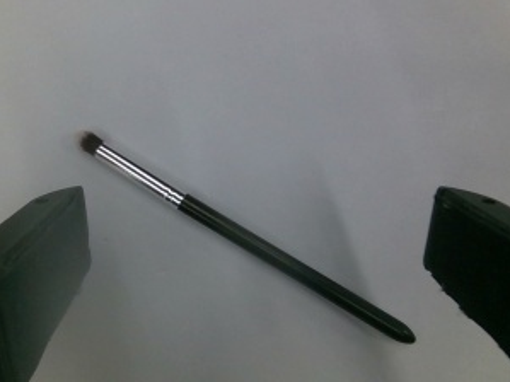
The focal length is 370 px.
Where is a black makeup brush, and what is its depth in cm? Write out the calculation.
Location: (237, 232)
Edges: (80, 138), (413, 340)
Apparent span = √((413 − 80)² + (340 − 138)²) = 389 px
Actual span ≈ 15.5 cm
Depth = focal length × actual span / apparent span = 370 × 15.5 / 389 = 14.7 cm
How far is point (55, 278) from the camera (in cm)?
7.6
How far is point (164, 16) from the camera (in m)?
0.161
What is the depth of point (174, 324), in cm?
14.8
